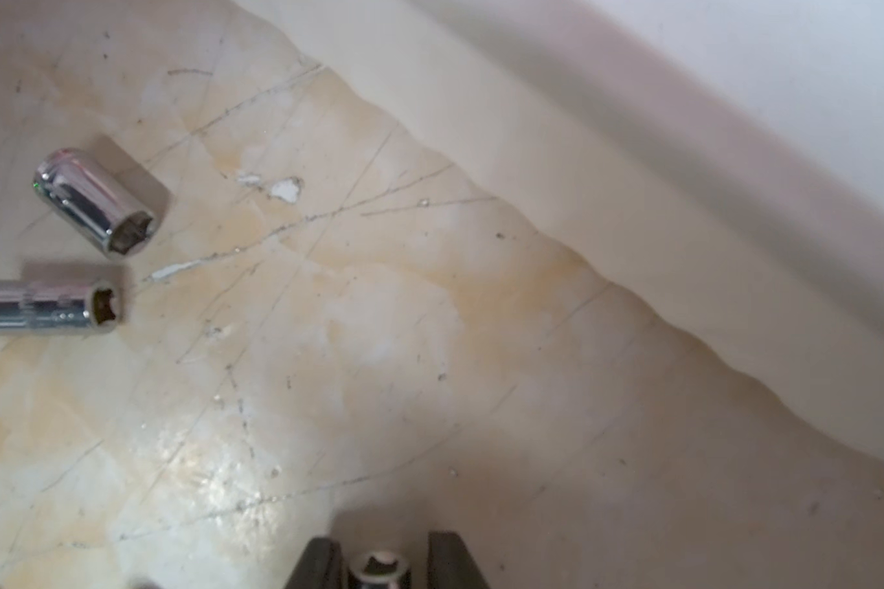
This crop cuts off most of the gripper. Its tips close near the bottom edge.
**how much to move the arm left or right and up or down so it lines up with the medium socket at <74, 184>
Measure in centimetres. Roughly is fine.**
7 centimetres to the left and 7 centimetres up

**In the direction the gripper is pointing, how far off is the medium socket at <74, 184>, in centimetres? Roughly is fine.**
3 centimetres

